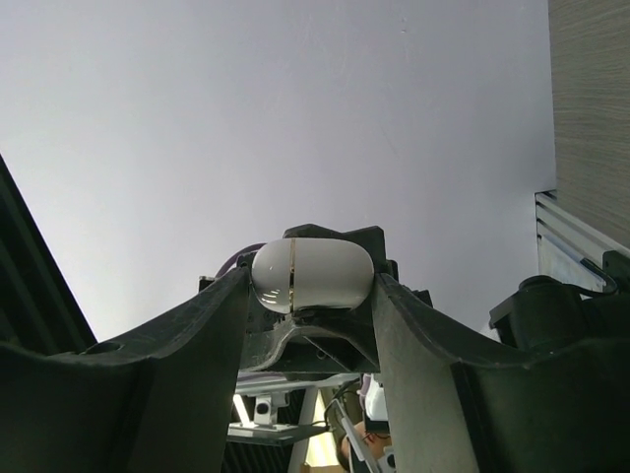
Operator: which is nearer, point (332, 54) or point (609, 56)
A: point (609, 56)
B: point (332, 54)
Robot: A
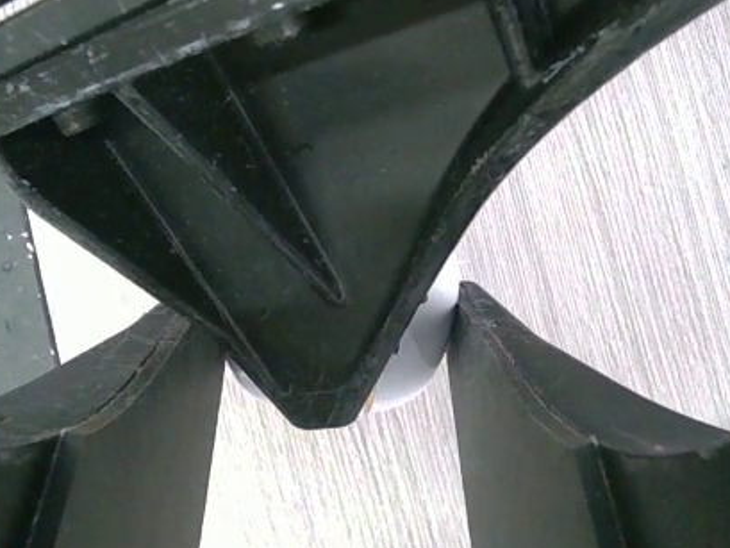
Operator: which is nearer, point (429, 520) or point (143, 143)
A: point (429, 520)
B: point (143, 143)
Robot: B
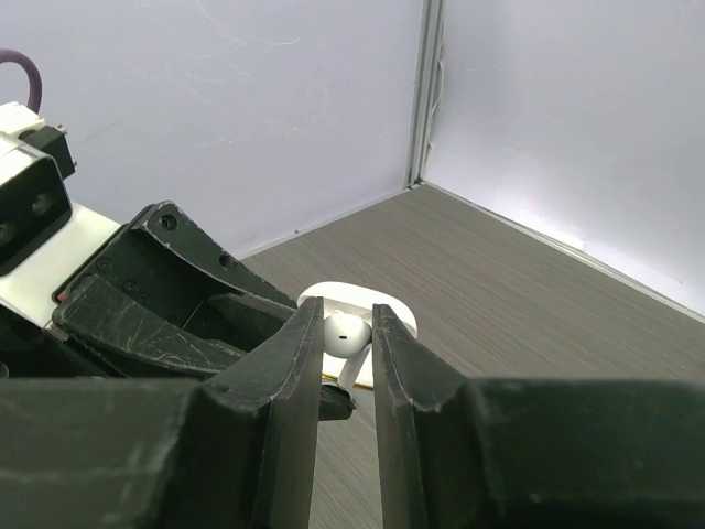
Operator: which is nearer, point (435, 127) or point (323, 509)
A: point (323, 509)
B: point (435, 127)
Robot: A
